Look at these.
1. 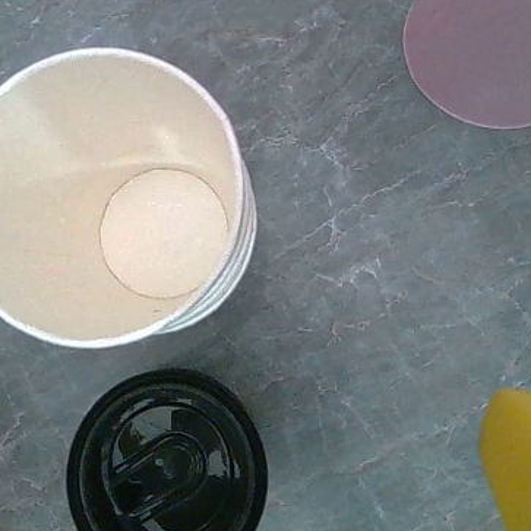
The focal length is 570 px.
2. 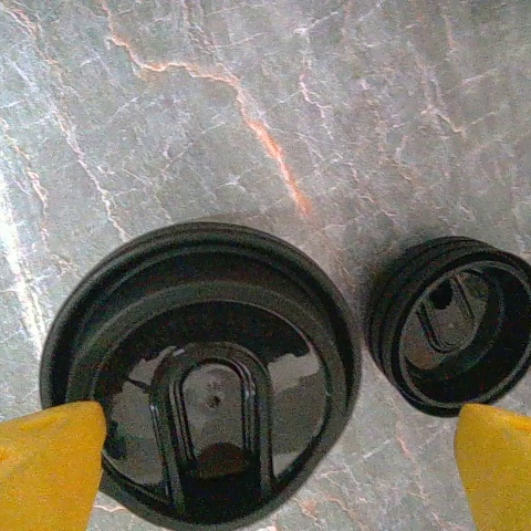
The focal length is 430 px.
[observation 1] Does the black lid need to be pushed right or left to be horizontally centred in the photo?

right

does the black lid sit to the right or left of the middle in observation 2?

right

